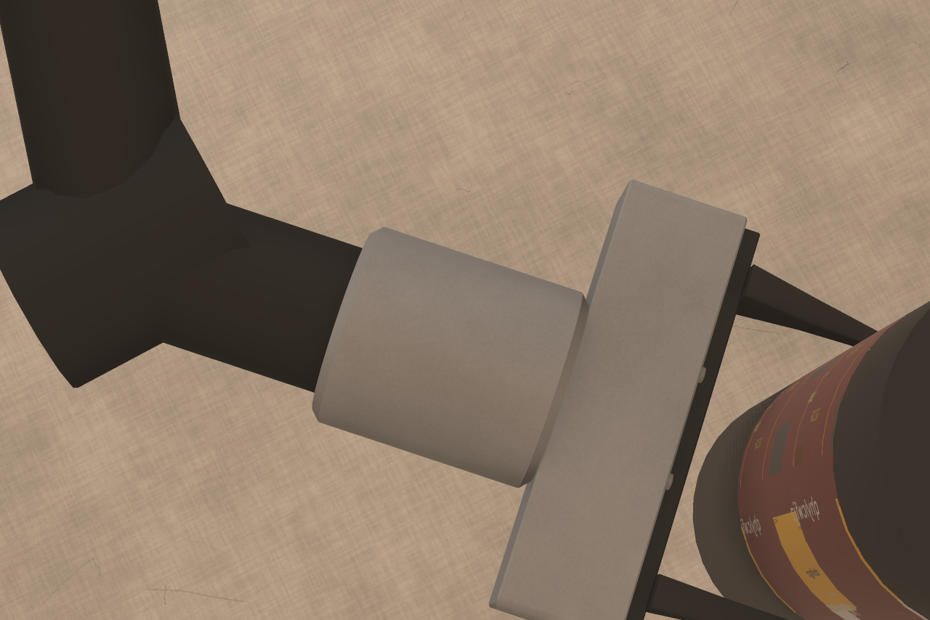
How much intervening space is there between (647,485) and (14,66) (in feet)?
0.74

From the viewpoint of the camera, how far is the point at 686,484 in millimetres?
854

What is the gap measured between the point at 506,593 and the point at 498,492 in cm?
31.9

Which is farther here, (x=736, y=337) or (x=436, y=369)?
(x=736, y=337)

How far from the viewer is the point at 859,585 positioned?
1.516 feet

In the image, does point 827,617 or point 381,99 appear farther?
point 381,99

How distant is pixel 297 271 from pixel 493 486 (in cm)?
33.2

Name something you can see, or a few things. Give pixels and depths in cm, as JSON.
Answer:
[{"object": "bottle", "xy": [828, 488], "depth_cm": 45.3}]

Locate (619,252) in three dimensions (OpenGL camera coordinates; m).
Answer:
(0.047, 0.018, -0.555)

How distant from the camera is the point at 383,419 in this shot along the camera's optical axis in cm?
54.2

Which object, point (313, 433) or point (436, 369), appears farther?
point (313, 433)

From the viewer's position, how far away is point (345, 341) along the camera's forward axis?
53.2cm

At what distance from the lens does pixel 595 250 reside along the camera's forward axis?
2.886ft

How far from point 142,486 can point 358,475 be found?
10.1 centimetres

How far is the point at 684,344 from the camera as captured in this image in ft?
1.81

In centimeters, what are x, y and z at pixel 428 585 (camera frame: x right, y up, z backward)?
(-1.7, -12.7, -84.5)

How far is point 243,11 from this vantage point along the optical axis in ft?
2.98

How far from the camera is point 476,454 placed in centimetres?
54.3
